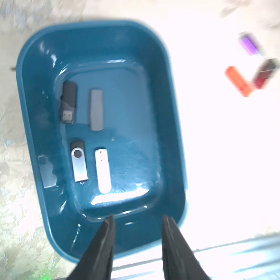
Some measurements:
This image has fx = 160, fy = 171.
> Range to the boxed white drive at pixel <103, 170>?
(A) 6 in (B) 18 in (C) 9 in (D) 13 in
C
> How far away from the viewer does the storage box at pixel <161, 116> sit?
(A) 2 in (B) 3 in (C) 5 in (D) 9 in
D
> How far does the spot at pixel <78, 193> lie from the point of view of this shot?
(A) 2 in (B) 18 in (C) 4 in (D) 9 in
D
